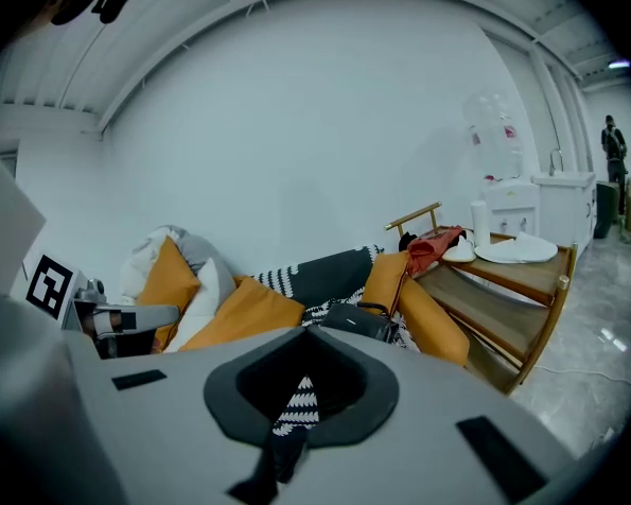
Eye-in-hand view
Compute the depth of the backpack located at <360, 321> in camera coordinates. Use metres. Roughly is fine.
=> It's 0.49 m away.
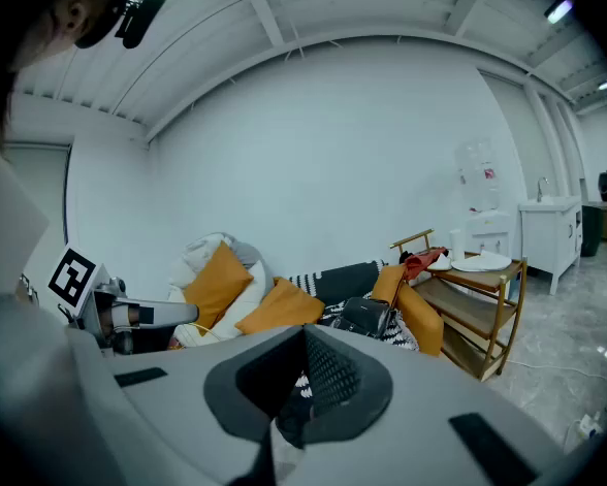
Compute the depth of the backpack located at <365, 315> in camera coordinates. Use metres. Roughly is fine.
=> It's 0.66 m away.
